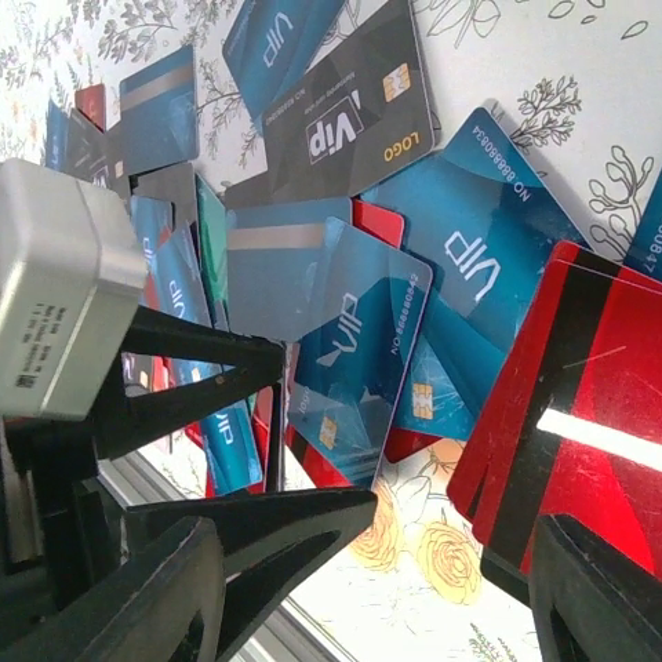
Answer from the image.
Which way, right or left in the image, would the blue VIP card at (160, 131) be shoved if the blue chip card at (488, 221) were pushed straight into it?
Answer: left
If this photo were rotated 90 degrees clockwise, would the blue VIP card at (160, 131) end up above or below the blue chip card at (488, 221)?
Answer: above
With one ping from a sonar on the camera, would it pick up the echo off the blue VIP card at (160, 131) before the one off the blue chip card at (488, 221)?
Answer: no
